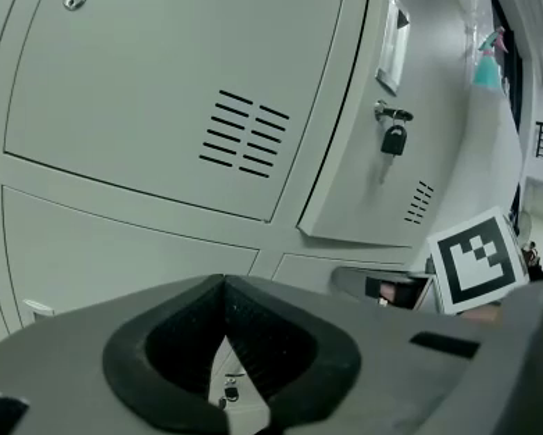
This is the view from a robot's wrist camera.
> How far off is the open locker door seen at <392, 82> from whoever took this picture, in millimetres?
Roughly 181 millimetres.
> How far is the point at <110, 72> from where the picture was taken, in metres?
Around 0.098 metres.
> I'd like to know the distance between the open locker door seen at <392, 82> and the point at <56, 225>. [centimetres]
About 35.4 centimetres apart.
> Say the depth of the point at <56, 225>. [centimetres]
Looks like 12.8 centimetres.
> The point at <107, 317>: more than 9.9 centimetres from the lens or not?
No.
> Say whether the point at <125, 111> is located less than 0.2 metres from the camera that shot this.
Yes.
